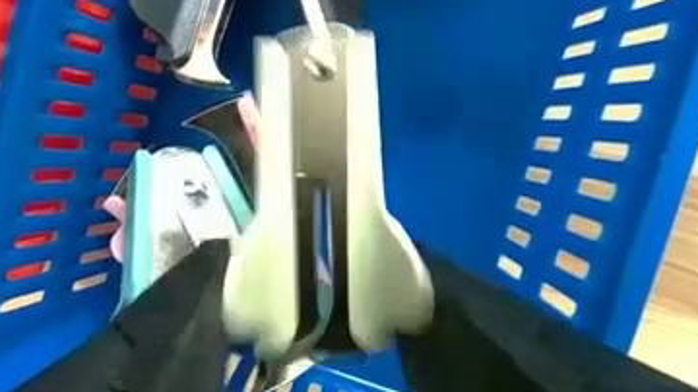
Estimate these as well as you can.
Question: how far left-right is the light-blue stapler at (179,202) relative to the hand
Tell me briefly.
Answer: Should be 2.7 centimeters left.

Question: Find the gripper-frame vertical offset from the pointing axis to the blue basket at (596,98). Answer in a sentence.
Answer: Move 2.4 centimeters up.

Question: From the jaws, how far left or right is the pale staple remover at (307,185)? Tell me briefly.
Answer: About 0.3 centimeters left, I think.

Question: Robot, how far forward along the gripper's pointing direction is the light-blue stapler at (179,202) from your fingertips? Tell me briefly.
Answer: Approx. 2.6 centimeters.

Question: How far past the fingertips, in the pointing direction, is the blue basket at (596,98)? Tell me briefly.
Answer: About 2.1 centimeters, forward only.

